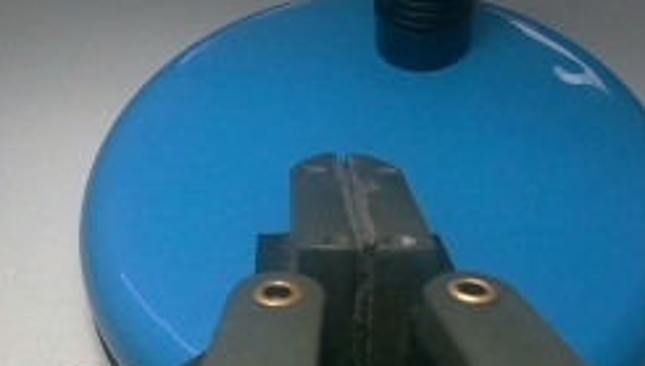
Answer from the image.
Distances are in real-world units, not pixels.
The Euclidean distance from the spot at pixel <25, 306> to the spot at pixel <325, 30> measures 11 cm.
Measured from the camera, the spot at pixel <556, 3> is 20 cm away.
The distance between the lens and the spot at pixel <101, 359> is 13 cm.
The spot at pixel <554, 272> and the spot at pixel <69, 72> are 17 cm apart.
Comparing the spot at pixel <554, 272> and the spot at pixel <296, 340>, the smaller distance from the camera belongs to the spot at pixel <296, 340>.
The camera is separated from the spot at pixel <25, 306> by 14 cm.
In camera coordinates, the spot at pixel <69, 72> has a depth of 20 cm.
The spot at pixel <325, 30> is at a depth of 16 cm.
